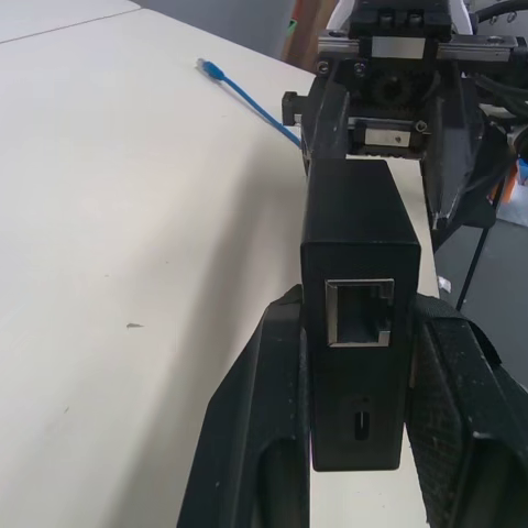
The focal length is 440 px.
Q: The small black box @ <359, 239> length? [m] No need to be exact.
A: 0.07 m.
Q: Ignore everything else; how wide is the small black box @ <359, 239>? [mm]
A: 19 mm.
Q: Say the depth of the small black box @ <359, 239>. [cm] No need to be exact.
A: 7 cm.
